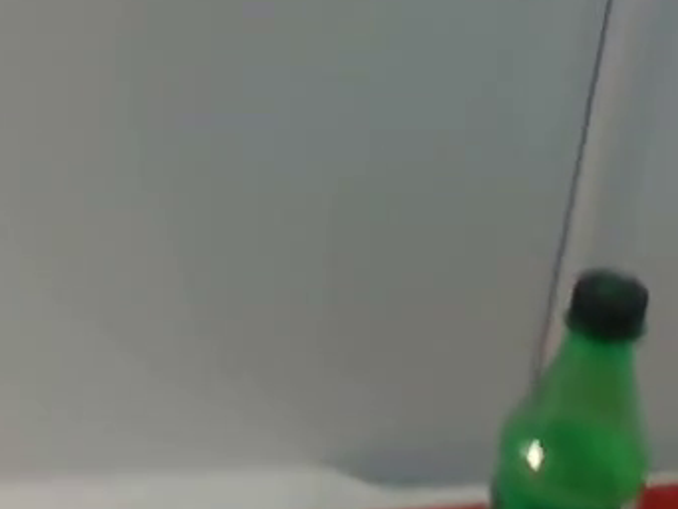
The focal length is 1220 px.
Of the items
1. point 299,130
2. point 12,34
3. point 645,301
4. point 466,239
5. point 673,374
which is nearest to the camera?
point 645,301

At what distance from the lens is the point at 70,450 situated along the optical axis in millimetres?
683

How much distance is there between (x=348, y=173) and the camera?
62.1cm

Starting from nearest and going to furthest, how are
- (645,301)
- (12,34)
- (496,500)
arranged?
(645,301)
(496,500)
(12,34)

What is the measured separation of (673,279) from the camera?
2.288 ft

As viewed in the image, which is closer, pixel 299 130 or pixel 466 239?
pixel 299 130

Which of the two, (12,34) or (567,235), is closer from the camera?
(12,34)

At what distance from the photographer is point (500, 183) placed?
2.102ft

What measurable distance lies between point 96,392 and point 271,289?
11.1 cm

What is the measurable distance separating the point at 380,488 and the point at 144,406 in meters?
0.147

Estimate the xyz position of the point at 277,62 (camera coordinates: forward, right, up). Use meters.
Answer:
(0.581, -0.029, 0.091)

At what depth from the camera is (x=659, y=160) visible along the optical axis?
0.650 metres

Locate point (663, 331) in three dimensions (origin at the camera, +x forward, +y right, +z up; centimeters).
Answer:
(71.6, 19.3, -4.6)

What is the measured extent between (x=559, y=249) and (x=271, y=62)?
199mm

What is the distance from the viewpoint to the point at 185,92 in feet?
1.906

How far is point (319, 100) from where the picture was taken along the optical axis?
0.596 meters

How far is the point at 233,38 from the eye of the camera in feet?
1.874

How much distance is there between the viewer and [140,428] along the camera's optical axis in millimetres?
684

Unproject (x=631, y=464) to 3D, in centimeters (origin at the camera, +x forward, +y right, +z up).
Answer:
(47.1, 11.4, -8.2)

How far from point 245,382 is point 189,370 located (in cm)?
3.2

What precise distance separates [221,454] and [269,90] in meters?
0.229

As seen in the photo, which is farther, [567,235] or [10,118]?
[567,235]

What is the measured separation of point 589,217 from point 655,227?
0.137 feet
